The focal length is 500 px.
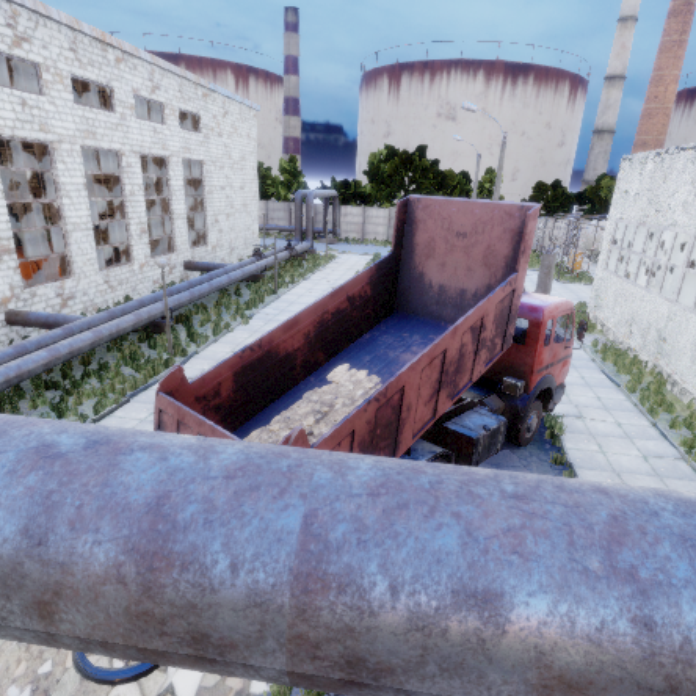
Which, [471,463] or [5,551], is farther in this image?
[471,463]

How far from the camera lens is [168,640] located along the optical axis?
105cm

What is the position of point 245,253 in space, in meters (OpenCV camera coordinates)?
(-8.17, -7.40, 41.52)

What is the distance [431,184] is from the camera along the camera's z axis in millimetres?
58528

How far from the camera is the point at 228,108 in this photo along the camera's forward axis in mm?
36431

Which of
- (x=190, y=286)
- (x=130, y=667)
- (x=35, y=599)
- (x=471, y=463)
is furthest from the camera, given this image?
(x=190, y=286)

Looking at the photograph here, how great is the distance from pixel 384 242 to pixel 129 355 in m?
43.3

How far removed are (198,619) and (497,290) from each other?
8.66 meters

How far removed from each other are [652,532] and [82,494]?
4.12 feet

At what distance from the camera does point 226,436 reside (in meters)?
6.73

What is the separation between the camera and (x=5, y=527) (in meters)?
1.11

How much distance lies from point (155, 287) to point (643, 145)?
83.0m

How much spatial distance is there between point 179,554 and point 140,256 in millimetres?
28024

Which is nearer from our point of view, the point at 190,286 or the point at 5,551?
the point at 5,551

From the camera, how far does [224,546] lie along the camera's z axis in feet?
3.43

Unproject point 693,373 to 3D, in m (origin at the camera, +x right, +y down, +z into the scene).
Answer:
(11.10, 0.87, 15.72)

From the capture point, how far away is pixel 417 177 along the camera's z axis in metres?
58.1

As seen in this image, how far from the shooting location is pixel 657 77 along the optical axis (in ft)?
259

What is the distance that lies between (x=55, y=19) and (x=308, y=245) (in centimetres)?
2480

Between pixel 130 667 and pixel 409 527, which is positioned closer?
pixel 409 527

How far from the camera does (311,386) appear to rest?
10.1 metres

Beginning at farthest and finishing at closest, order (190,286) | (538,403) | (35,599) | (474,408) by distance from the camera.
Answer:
(190,286) > (538,403) > (474,408) > (35,599)

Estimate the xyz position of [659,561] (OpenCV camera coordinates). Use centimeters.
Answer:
(63, 44, 96)
